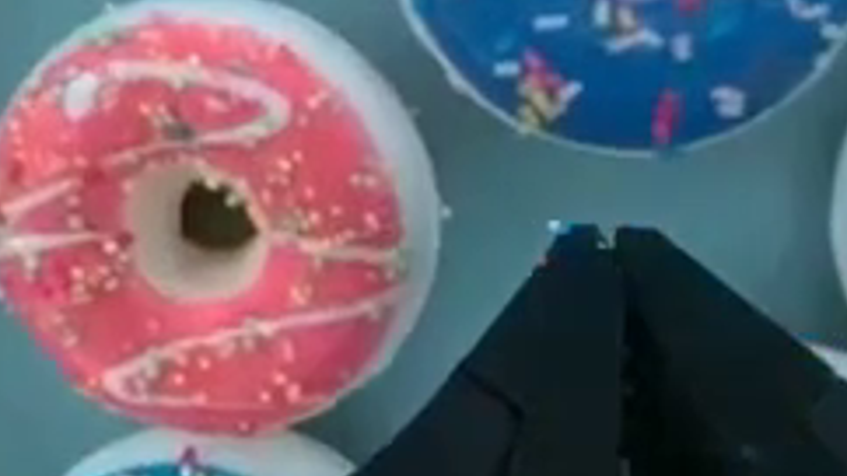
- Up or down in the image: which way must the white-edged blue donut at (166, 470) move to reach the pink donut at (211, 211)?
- Up
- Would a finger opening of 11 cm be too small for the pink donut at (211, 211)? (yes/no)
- No
